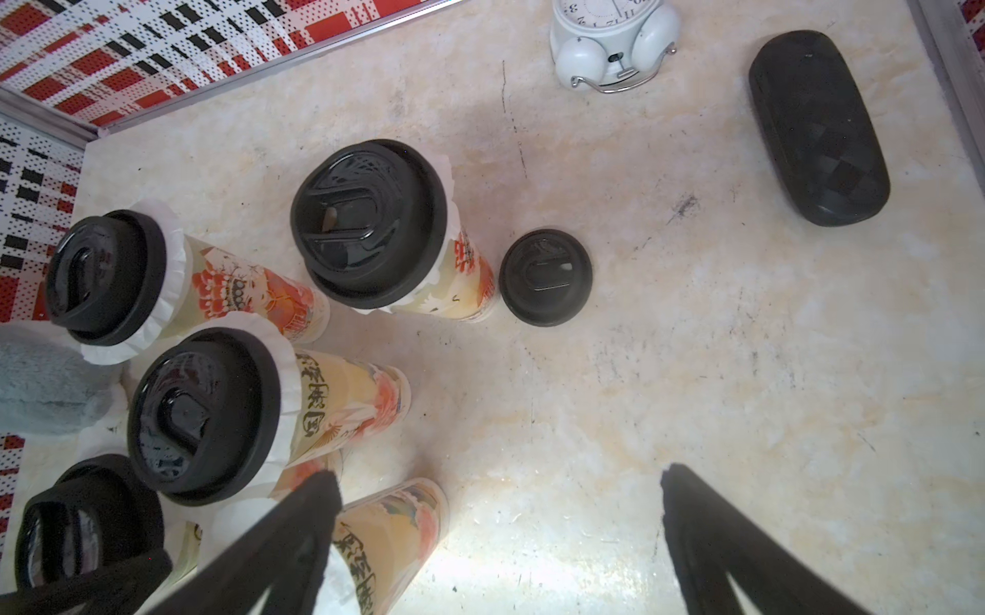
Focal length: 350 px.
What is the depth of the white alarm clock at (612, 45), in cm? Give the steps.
Physical span: about 11.9 cm
Edges: (550, 45), (672, 45)
Span in the image = 672 - 550 = 122 px
Distance from the camera = focal length * physical span / span in the image = 350 * 11.9 / 122 = 34.1 cm
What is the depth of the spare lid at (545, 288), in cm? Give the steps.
Physical span: about 8.8 cm
Edges: (545, 228), (545, 326)
Span in the image = 326 - 228 = 98 px
Distance from the camera = focal length * physical span / span in the image = 350 * 8.8 / 98 = 31.4 cm
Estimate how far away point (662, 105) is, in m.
0.343
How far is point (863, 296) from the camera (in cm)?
27.2
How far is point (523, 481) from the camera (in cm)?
31.2
